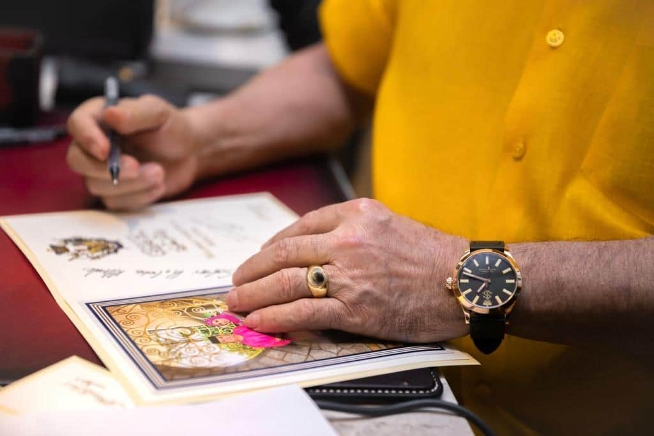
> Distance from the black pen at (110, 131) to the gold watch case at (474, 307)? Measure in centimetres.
My estimate is 35.2 centimetres.
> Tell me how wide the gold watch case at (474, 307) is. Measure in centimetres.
Around 4.6 centimetres, I'd say.
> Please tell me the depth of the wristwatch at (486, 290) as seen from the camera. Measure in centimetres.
Somewhere near 70.3 centimetres.
